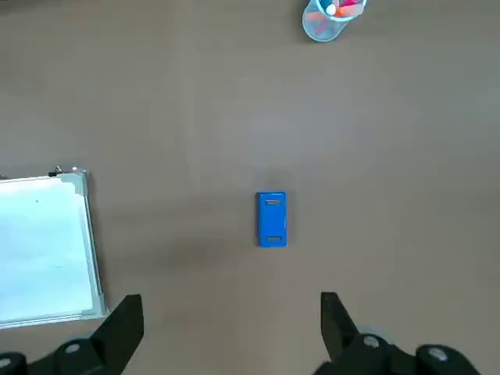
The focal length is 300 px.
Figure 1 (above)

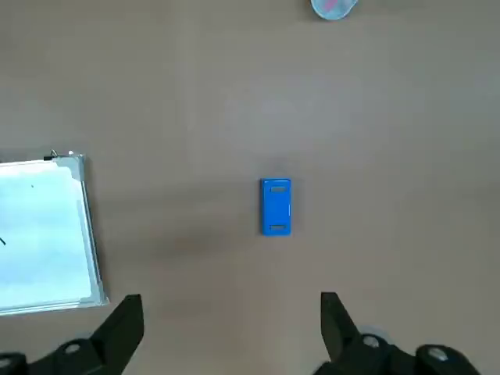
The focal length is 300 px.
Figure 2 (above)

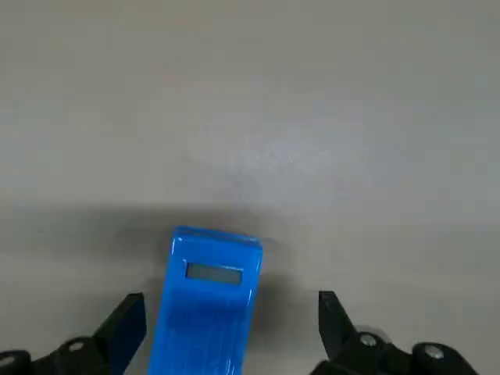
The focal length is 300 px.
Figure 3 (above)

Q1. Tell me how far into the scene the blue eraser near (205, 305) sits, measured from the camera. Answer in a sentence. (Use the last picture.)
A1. The estimated depth of the blue eraser near (205, 305) from the camera is 16.7 cm.

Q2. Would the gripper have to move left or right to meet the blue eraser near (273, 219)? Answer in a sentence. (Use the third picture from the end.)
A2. The side of the gripper that the blue eraser near (273, 219) is on is the right.

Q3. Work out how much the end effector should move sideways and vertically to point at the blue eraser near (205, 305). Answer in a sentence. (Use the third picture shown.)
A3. The end effector points straight at the blue eraser near (205, 305) after shifting 1.7 cm left and 1.1 cm down.

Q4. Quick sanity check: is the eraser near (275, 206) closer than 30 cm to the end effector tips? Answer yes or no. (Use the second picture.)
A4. No

